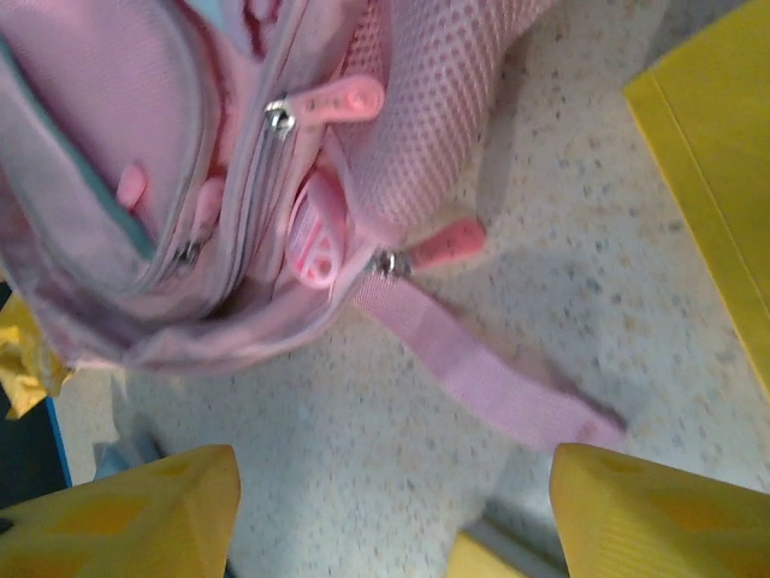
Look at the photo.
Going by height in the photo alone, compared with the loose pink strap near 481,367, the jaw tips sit lower.
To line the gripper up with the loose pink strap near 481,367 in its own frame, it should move 34 mm to the right and 30 mm down.
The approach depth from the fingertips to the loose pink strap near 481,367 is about 77 mm.
